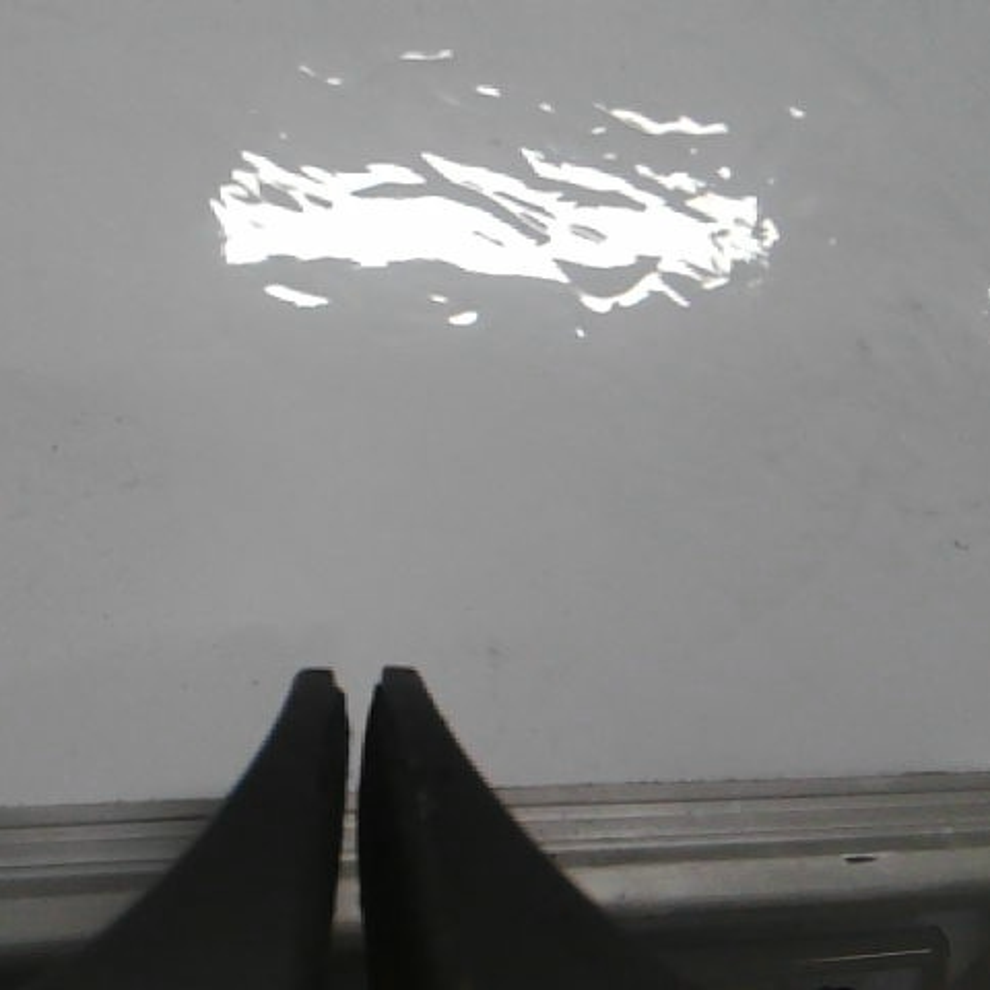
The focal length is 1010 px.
> 2 centimeters forward along the gripper axis — would that still leave it short of the rail at pixel [733, 817]? Reply YES or NO.
YES.
> Tell me which way, left or right, the TCP should go for the rail at pixel [733, 817].
Right.
